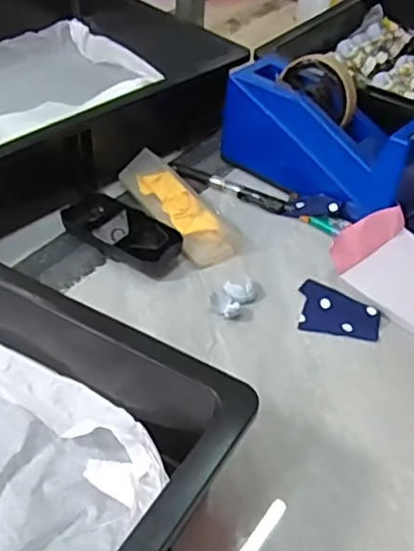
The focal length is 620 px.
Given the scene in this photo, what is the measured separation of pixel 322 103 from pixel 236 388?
1.127 feet

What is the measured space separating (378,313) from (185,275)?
0.169 meters

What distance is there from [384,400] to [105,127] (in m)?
0.394

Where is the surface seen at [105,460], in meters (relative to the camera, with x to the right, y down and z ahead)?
(-0.066, 0.120, 0.396)

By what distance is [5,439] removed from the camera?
16.01 inches

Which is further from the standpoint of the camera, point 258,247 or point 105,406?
point 258,247

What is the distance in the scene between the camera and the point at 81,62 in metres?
0.790

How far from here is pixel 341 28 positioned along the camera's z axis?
0.793 meters

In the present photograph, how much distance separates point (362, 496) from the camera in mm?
401

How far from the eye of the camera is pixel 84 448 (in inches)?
15.98

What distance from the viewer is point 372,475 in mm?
413

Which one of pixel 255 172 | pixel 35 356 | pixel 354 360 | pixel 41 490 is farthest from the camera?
pixel 255 172

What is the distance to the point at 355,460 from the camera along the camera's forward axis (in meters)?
0.420

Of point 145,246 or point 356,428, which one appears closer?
point 356,428

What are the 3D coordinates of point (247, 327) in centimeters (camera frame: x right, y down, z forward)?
(3.3, 4.3, 50.6)

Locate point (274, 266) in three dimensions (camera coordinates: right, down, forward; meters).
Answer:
(0.062, -0.008, 0.560)

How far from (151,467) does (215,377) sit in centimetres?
7.9

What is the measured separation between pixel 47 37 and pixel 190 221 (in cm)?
39.5

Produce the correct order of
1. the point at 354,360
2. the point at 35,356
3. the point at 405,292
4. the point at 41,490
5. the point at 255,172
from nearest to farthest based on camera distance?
the point at 41,490 → the point at 35,356 → the point at 354,360 → the point at 405,292 → the point at 255,172

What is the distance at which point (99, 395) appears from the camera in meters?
0.410

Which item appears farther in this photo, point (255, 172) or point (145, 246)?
point (255, 172)

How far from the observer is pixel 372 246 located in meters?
0.554

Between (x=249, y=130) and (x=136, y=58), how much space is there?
0.238 meters
